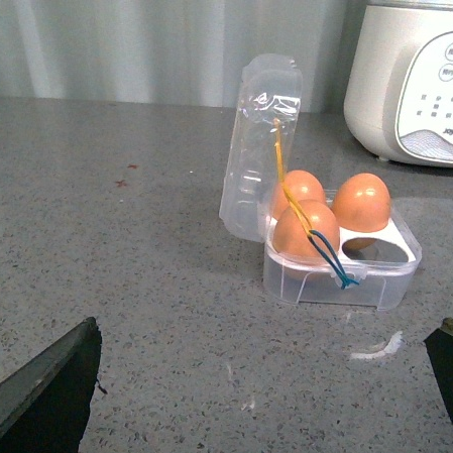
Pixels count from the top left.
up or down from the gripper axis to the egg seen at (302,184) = down
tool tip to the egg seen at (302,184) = 0.194 m
